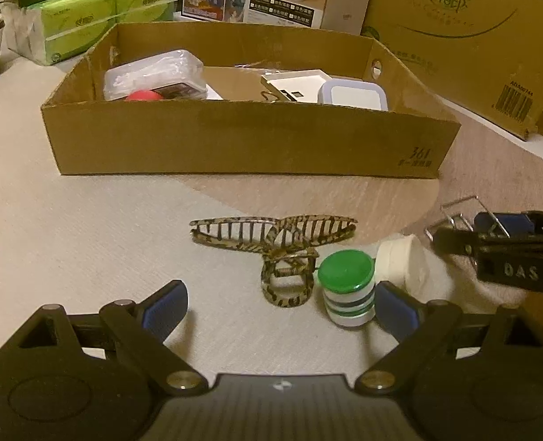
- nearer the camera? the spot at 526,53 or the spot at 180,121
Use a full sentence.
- The spot at 526,53 and the spot at 180,121 differ in depth, and the closer of them is the spot at 180,121.
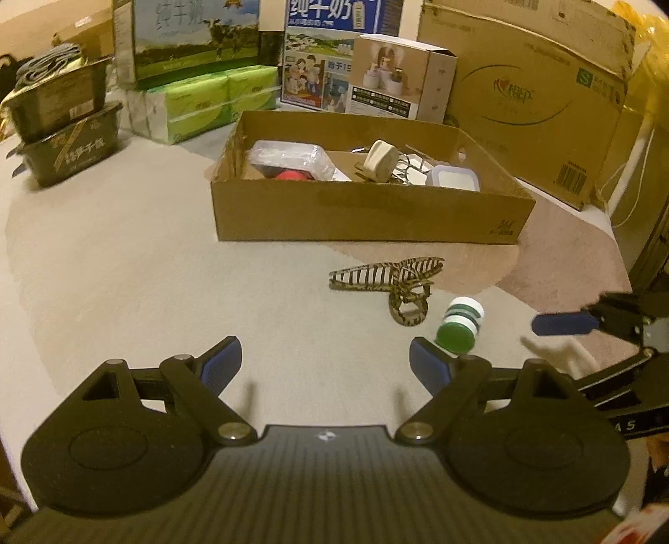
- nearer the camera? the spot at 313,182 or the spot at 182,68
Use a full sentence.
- The spot at 313,182 and the spot at 182,68 differ in depth, and the closer of them is the spot at 313,182.
